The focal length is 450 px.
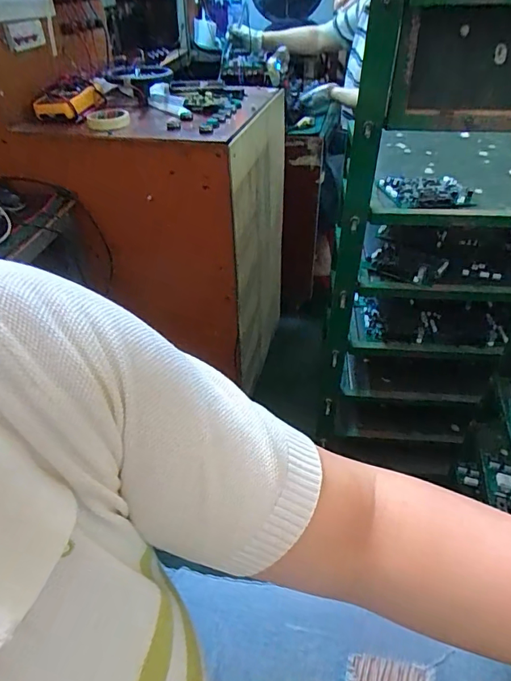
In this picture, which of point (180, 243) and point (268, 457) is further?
point (180, 243)

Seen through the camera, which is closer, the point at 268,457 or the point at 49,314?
the point at 49,314

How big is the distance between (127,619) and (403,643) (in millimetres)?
265

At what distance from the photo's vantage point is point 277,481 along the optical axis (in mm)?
248

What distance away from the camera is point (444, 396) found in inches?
38.01

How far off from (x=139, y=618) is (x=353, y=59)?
1.719m

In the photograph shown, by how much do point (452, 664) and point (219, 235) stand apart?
0.852 m

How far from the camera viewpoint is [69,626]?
191mm

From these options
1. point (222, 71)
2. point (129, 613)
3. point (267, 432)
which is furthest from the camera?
point (222, 71)

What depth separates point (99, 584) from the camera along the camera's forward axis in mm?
202

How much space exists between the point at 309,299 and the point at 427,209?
3.266ft

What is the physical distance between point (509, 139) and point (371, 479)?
0.966m

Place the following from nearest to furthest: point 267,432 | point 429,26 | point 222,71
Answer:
point 267,432
point 429,26
point 222,71

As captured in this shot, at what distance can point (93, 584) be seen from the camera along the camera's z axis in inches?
7.89

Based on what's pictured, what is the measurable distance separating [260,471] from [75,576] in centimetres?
10.0

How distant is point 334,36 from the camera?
65.00 inches

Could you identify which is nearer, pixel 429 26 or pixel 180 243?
pixel 429 26

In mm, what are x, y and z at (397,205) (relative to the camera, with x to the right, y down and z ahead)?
(235, -223, 740)

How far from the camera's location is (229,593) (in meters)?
0.462

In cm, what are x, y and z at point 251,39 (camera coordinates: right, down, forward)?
(-1.3, -106.5, 158.6)

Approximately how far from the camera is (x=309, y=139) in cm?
139.3

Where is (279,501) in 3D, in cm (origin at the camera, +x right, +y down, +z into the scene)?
(1.3, 8.9, 24.7)

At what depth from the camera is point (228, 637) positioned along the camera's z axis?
0.414m
